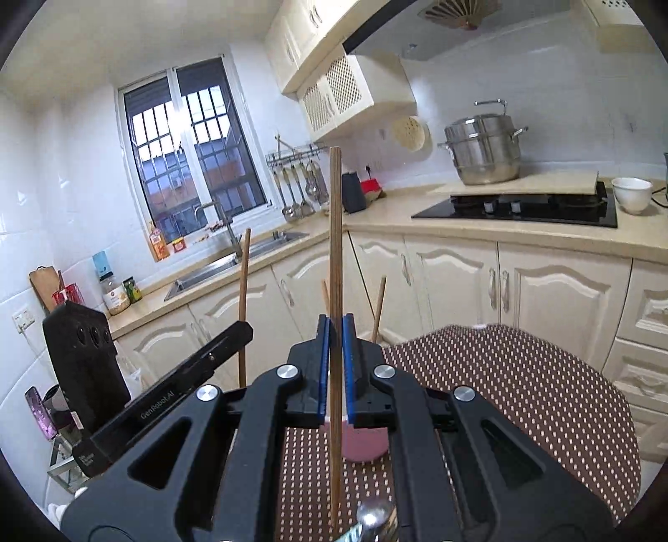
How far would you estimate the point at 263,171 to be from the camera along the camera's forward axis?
5.479 ft

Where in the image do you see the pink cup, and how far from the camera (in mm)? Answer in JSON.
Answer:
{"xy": [365, 442], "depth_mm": 231}

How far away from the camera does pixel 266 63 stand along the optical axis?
58.87 inches

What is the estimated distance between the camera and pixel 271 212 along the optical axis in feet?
5.624

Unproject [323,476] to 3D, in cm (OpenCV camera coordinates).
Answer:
(-1.6, 27.9, 23.8)

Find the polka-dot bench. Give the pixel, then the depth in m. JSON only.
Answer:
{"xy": [521, 400], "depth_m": 0.235}

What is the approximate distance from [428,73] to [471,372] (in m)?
1.396

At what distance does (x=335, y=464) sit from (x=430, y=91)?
1.507m

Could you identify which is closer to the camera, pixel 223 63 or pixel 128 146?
pixel 128 146

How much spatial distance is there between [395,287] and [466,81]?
3.536 feet

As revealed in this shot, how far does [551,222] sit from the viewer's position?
496 millimetres

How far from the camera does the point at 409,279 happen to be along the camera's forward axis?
103.9 cm

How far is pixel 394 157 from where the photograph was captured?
1585 millimetres

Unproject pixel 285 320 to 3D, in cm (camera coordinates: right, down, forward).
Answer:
(-24.2, 30.6, 120.7)

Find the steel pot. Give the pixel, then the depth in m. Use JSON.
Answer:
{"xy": [484, 150], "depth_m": 0.718}

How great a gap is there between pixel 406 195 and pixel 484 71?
89.1 cm

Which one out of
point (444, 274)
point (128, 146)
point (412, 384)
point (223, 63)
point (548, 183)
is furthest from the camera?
point (223, 63)

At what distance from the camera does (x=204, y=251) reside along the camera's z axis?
1.519 meters

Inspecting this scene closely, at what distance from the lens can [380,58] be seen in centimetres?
106.8

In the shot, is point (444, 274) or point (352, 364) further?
point (444, 274)
